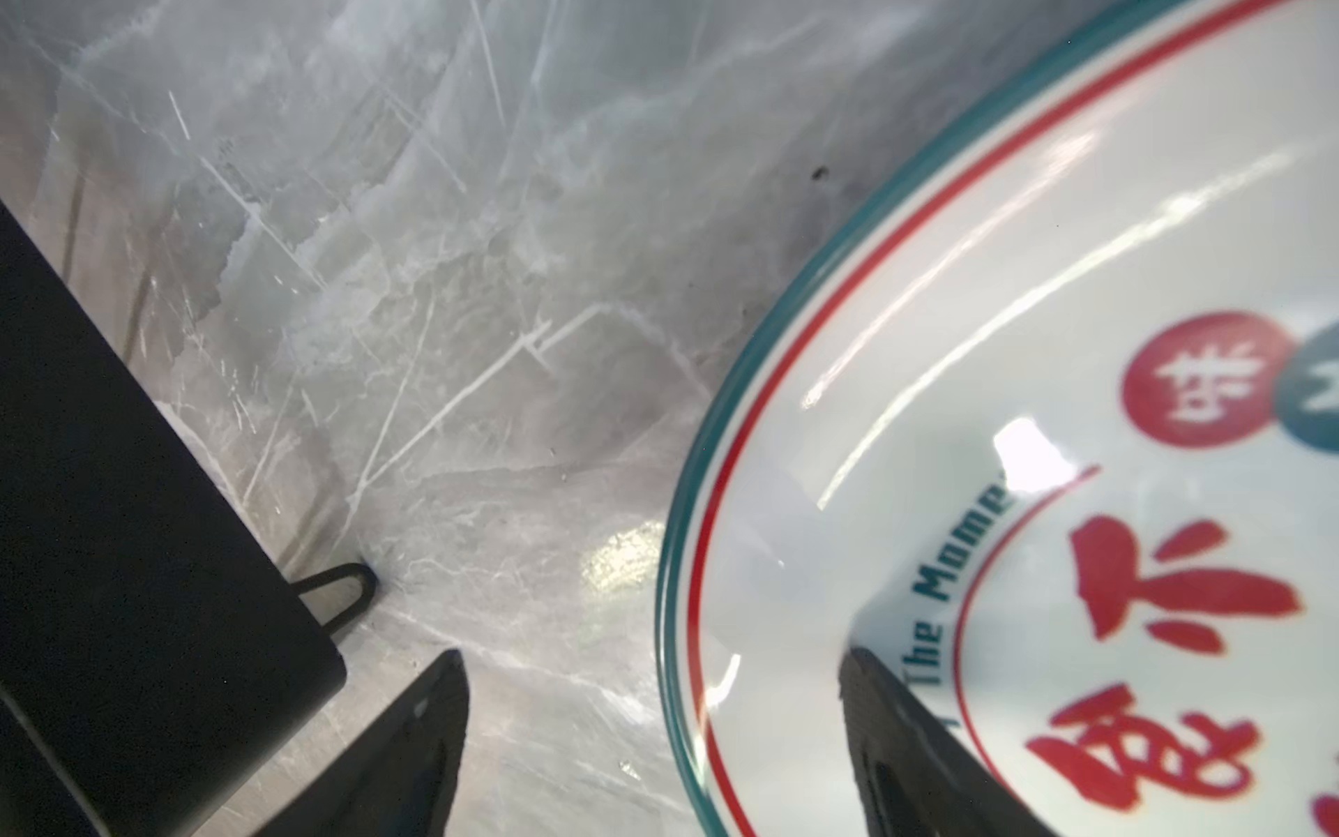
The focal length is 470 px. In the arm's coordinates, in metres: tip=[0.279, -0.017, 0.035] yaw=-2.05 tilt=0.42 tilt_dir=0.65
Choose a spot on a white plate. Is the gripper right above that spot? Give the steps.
White plate: pixel (1034, 388)
Going straight down, the gripper lands at: (657, 654)
Error right in the picture ≈ 0.057 m
Error up in the picture ≈ 0.057 m
Picture right, in the arm's axes = (cos(yaw), sin(yaw)) = (cos(-2.05), sin(-2.05)) = (-0.461, -0.887)
Picture up, in the arm's axes = (-sin(yaw), cos(yaw)) = (0.887, -0.461)
Move = error right * picture right + error up * picture up = 0.057 * (-0.461, -0.887) + 0.057 * (0.887, -0.461) = (0.024, -0.077) m
Goal = tip + move = (0.279, -0.017) + (0.024, -0.077) = (0.303, -0.094) m
Length of the move = sqrt(0.024^2 + (-0.077)^2) = 0.081 m
Lined up (within 0.02 m)? 0.081 >= 0.02, so no
